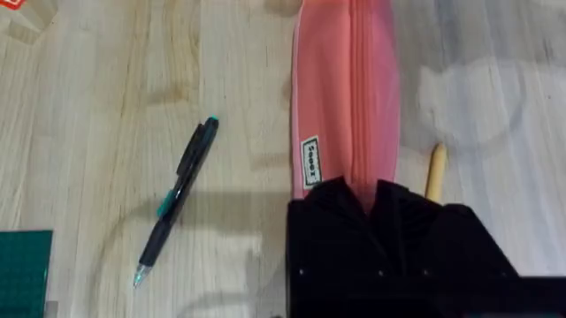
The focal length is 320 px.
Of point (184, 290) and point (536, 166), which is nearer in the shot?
point (184, 290)

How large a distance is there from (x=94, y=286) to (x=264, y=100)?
203 mm

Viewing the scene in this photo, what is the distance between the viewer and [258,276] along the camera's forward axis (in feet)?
0.838

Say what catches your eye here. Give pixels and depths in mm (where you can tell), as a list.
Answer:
- whole black pen [175, 202]: 259 mm
- yellow pen [434, 172]: 278 mm
- bag [344, 88]

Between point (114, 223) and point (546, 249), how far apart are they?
0.361 m

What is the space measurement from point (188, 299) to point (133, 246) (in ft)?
0.196

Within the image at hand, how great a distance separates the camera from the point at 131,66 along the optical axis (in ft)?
0.941

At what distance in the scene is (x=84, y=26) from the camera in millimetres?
293

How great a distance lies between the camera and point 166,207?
0.257 metres

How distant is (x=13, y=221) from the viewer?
0.254m

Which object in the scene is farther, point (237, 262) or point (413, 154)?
point (413, 154)

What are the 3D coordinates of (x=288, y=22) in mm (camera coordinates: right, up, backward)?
(8, 133, -306)

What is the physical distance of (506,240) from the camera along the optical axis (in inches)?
10.77

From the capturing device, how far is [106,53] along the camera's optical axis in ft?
0.946

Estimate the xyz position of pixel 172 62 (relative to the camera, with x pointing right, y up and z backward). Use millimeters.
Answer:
(-98, 90, -290)

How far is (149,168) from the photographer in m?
0.269

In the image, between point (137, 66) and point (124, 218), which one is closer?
point (124, 218)

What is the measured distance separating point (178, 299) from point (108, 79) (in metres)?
0.196
